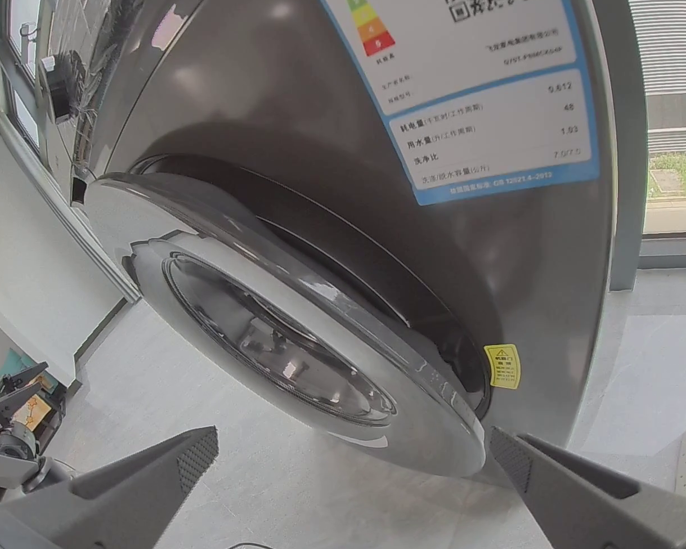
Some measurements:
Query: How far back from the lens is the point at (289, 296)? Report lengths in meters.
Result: 0.116
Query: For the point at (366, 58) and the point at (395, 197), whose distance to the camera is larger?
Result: point at (395, 197)
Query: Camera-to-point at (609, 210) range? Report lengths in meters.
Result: 0.077
